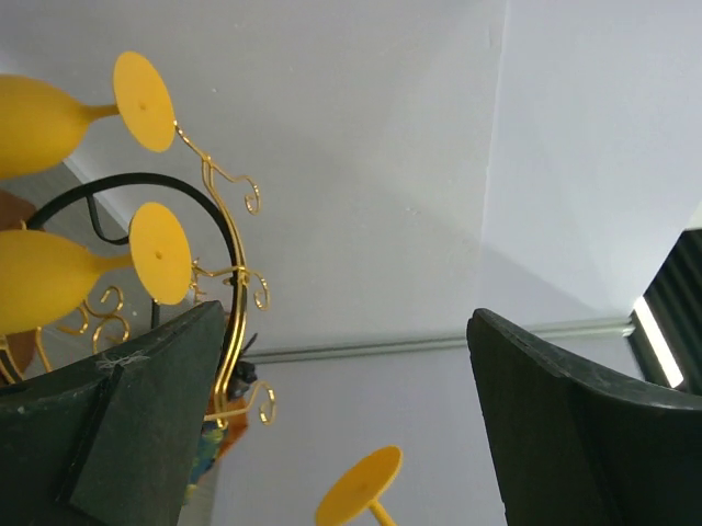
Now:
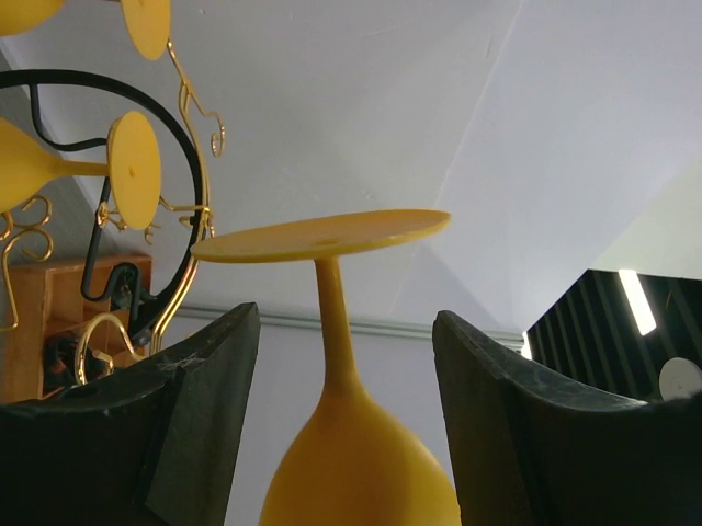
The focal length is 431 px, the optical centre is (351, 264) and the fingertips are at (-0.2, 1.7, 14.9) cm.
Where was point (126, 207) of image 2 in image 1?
[157, 287]
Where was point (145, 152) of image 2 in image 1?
[169, 234]
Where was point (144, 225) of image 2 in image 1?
[178, 298]
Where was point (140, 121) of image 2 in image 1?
[157, 208]
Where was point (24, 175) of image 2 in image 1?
[76, 277]
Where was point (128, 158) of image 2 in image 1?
[152, 243]
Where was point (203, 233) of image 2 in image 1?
[243, 290]
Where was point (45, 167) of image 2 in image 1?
[89, 266]
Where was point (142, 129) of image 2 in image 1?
[160, 215]
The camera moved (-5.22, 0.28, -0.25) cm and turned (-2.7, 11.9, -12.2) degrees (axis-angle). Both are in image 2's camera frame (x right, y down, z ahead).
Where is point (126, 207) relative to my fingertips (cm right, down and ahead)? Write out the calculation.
In image 1: (157, 287)
Lens distortion: small
Corrected for the turn = (157, 287) rotated by (2.7, -11.9, 12.2) degrees = (38, 211)
Parallax in x = 38 - 126 = -88 px
Pixels from centre = 38 - 351 = -313 px
Depth = (focal length * move right - pixels from centre * move ahead) / parallax = (431 * (-5.22) - (-313) * (-0.25)) / (-88) = (-2249.82 - 78.25) / (-88) = -2328.07 / (-88) = 26.5 cm
Right of the camera = (x - centre x) * depth / focal length = (126 - 351) * 26.5 / 431 = -13.8 cm
Down from the camera = (y - centre y) * depth / focal length = (207 - 264) * 26.5 / 431 = -3.5 cm
Offset = (right, down, depth) - fingertips = (-13.8, -3.5, 26.5) - (-0.2, 1.7, 14.9) = (-13.6, -5.2, 11.6) cm
Between the fingers? no
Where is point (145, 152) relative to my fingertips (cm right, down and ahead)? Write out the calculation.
In image 1: (169, 234)
Lens distortion: small
Corrected for the turn = (169, 234) rotated by (2.7, -11.9, 12.2) degrees = (65, 156)
Parallax in x = 65 - 145 = -80 px
Pixels from centre = 65 - 351 = -286 px
Depth = (focal length * move right - pixels from centre * move ahead) / parallax = (431 * (-5.22) - (-286) * (-0.25)) / (-80) = (-2249.82 - 71.5) / (-80) = -2321.32 / (-80) = 29.0 cm
Right of the camera ≈ -14.0 cm
Down from the camera ≈ -7.6 cm
Offset = (right, down, depth) - fingertips = (-14.0, -7.6, 29.0) - (-0.2, 1.7, 14.9) = (-13.8, -9.3, 14.1) cm
Between the fingers? no
